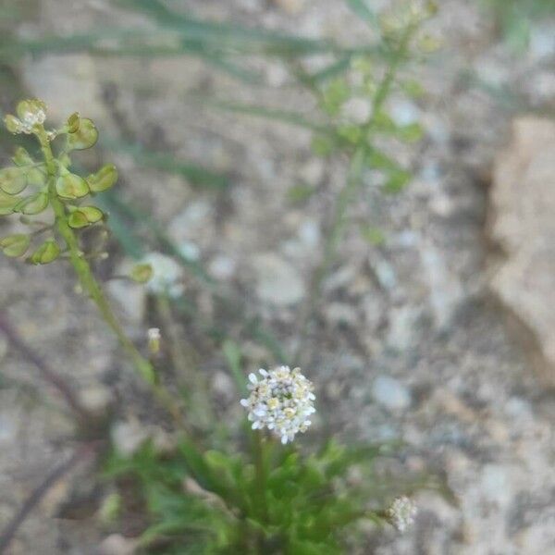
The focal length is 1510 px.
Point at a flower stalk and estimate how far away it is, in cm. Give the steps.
Location: (83, 263)
Endpoints: (35, 128), (150, 383)
Size in pixels = √((150 - 35)² + (383 - 128)²) = 280 px
Real size ≈ 5.4 cm
Depth = focal length · real size / size in pixels = 1510 · 5.4 / 280 = 29.1 cm
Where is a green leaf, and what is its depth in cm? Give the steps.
Location: (235, 364)
Endpoints: (228, 339), (245, 395)
Size in pixels = √((245 - 228)² + (395 - 339)²) = 59 px
Real size ≈ 1.3 cm
Depth = focal length · real size / size in pixels = 1510 · 1.3 / 59 = 33.3 cm
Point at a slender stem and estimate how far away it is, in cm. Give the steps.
Location: (350, 190)
Endpoints: (294, 356), (408, 26)
Size in pixels = √((408 - 294)² + (356 - 26)²) = 349 px
Real size ≈ 8.5 cm
Depth = focal length · real size / size in pixels = 1510 · 8.5 / 349 = 36.8 cm
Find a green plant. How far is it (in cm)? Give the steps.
Location: (251, 502)
Endpoints: (109, 474), (389, 499)
Size in pixels = √((389 - 109)² + (499 - 474)²) = 281 px
Real size ≈ 6.1 cm
Depth = focal length · real size / size in pixels = 1510 · 6.1 / 281 = 32.8 cm
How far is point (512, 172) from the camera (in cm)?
39.4
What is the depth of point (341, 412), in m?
0.362
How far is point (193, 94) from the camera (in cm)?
41.7
